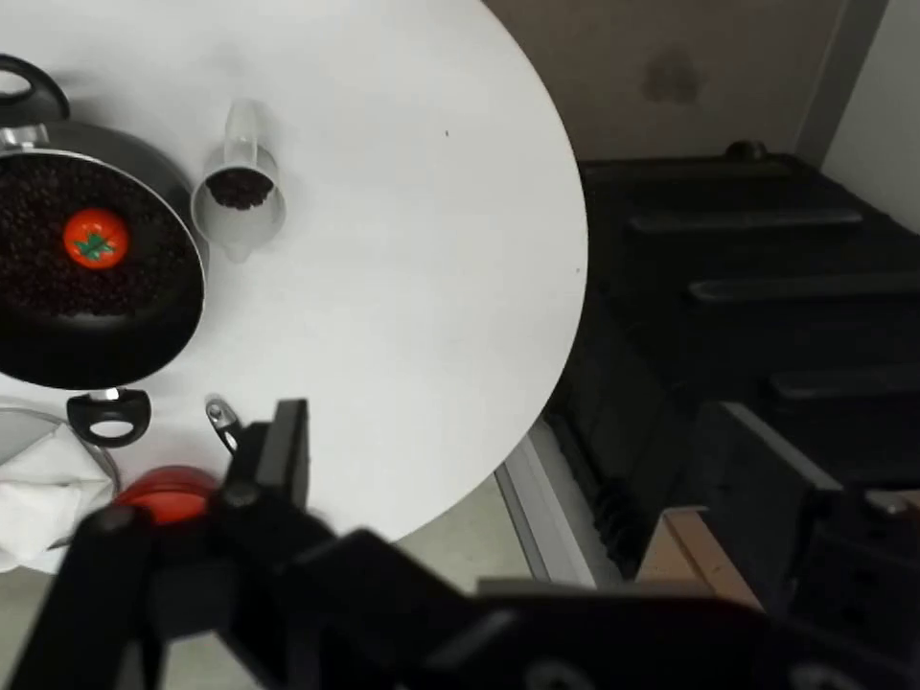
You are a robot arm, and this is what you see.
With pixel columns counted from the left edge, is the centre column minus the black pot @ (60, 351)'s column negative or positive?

positive

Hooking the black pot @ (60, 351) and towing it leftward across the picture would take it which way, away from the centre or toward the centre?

away from the centre

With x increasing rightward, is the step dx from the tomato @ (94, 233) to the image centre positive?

yes

